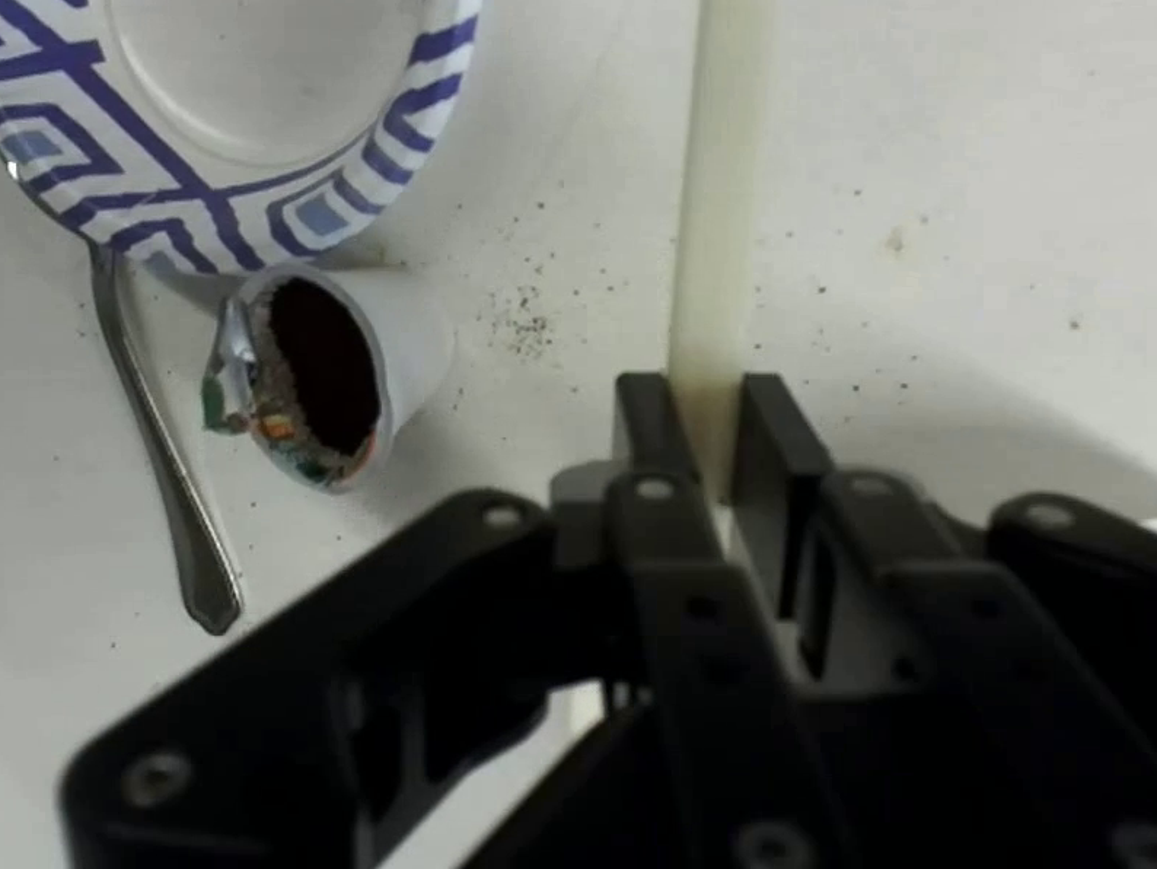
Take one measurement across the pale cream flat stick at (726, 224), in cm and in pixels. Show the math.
True span ≈ 1.0 cm
Endpoints: (679, 220), (754, 227)
Apparent span = √((754 - 679)² + (227 - 220)²) = 75 px
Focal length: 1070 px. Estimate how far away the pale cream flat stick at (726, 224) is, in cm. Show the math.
Distance from the camera = focal length × true span / apparent span = 1070 × 1.0 / 75 = 14.3 cm
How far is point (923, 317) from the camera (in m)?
0.236
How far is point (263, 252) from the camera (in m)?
0.252
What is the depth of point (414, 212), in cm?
27.7
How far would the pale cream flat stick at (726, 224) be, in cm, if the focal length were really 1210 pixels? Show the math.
Distance from the camera = focal length × true span / apparent span = 1210 × 1.0 / 75 = 16.1 cm
